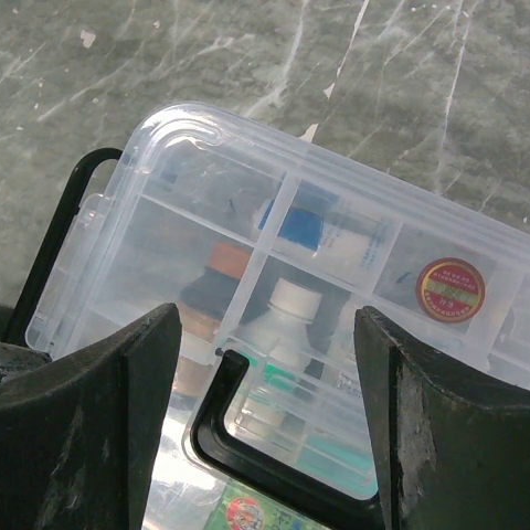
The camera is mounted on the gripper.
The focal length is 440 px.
The estimated width of the round red sticker at (x=449, y=284) is 23 millimetres.
